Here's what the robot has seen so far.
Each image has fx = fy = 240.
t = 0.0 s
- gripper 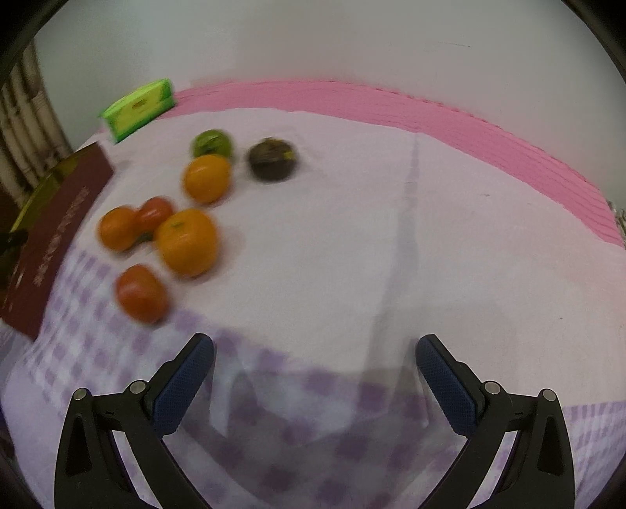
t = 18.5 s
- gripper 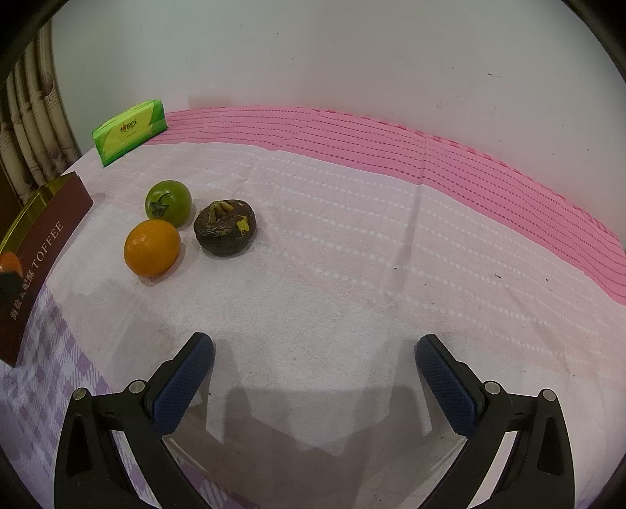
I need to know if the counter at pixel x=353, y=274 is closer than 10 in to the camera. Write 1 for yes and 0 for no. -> 1
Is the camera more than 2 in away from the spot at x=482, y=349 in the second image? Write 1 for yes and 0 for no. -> 1
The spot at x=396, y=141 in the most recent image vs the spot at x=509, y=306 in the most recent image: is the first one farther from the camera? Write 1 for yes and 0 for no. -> 1
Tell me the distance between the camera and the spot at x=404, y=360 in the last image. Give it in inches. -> Maybe 4.2 in.
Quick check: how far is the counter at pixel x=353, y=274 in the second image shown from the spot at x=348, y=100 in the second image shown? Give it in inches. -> Just about 11.2 in.
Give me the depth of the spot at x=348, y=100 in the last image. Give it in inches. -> It's roughly 11.2 in from the lens.
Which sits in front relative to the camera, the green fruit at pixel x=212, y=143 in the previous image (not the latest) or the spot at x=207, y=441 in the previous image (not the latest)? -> The spot at x=207, y=441 in the previous image (not the latest), I think.
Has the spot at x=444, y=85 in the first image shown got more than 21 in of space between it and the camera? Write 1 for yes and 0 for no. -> 0
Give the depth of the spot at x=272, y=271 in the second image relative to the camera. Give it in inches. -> Its depth is about 5.5 in.
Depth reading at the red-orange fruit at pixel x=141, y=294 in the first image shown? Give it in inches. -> 4.0 in, roughly.
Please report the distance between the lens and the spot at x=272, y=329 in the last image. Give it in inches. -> That's 4.6 in.
